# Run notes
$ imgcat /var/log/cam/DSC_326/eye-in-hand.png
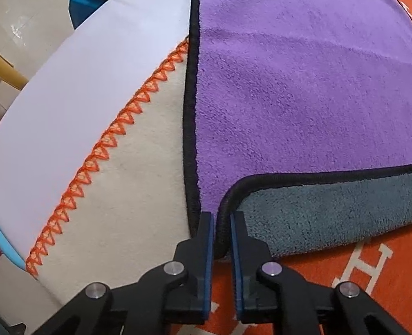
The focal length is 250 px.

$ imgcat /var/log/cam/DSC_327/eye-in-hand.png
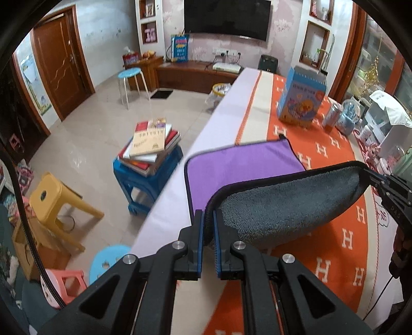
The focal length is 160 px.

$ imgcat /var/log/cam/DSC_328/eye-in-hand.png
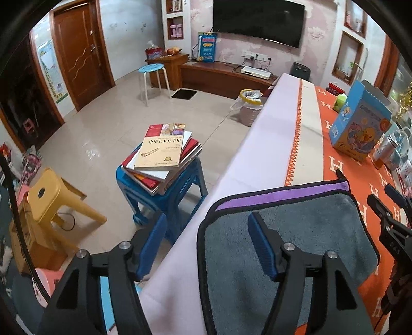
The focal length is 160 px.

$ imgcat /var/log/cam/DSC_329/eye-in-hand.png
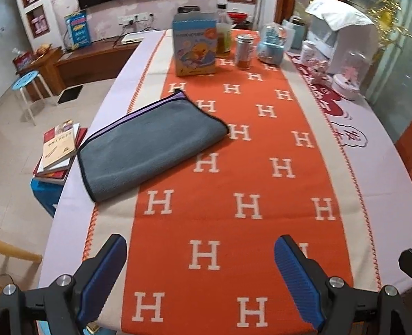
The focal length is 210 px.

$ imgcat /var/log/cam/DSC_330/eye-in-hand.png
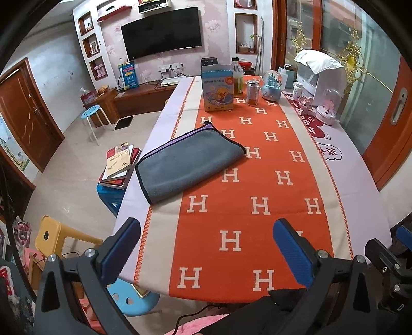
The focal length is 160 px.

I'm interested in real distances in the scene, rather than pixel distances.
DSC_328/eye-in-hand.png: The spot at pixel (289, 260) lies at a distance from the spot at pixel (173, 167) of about 44.2 cm.
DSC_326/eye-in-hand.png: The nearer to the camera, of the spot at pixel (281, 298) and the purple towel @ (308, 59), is the spot at pixel (281, 298).
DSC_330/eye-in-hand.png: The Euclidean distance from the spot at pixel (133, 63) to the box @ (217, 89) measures 219.2 cm.
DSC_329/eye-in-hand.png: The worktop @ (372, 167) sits 41.6 cm from the camera.
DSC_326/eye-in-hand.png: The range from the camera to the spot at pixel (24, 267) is 12.8 cm.
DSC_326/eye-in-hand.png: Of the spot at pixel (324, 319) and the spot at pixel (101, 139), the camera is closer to the spot at pixel (324, 319).
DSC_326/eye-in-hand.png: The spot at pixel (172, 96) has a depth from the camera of 16.0 cm.
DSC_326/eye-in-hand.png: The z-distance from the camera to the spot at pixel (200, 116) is 15.2 cm.
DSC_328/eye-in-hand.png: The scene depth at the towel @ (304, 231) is 17.5 cm.
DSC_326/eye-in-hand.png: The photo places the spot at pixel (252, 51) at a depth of 16.7 cm.
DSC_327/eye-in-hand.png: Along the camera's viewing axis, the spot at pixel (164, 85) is 204.5 cm out.
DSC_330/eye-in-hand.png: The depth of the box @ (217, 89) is 54.7 cm.
